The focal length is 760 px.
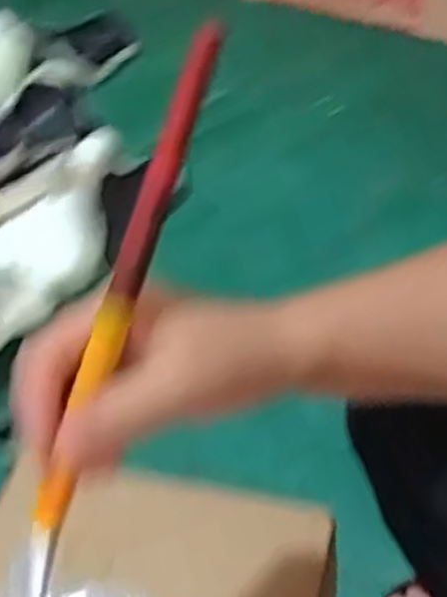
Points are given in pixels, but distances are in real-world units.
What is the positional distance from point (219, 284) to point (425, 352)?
29.47 inches

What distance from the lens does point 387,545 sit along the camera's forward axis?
68.3 centimetres

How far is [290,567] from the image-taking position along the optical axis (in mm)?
510

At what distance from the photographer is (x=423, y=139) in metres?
1.319

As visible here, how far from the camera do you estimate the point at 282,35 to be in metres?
1.456

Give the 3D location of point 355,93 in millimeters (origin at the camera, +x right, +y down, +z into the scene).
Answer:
(241, -374, 1350)

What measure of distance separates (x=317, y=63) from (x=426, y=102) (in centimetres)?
21.5

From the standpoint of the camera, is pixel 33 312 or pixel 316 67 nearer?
pixel 33 312

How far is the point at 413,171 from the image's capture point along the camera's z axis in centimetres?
128.7

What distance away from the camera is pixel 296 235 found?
3.887 ft

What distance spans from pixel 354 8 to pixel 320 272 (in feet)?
2.057

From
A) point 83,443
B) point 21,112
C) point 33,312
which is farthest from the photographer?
point 21,112

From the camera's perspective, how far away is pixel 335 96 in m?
1.338

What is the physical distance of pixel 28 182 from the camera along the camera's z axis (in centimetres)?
106.1

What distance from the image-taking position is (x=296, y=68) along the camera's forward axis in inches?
54.83

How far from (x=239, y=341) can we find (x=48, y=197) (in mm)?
804

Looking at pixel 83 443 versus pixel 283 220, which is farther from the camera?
pixel 283 220

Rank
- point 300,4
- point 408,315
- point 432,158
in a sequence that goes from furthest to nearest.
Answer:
point 300,4 > point 432,158 > point 408,315

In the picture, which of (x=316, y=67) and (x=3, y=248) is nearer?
(x=3, y=248)

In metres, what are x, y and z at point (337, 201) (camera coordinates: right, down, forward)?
(0.189, -0.161, 1.240)

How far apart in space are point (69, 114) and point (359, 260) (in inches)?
20.84

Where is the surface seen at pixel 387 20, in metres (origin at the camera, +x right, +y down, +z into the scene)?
(0.333, -0.565, 1.494)

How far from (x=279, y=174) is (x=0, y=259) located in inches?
18.38
